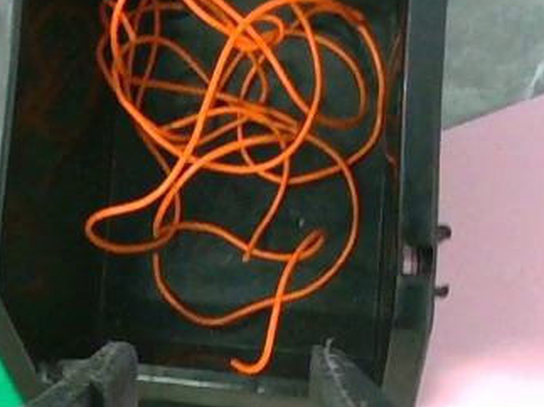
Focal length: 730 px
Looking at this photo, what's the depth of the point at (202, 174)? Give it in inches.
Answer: 10.4 inches.
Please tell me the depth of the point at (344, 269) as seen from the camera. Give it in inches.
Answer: 10.0 inches.
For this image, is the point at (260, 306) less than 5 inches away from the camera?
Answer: No.
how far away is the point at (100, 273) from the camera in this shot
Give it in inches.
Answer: 10.1 inches.
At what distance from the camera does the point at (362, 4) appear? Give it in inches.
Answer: 10.5 inches.
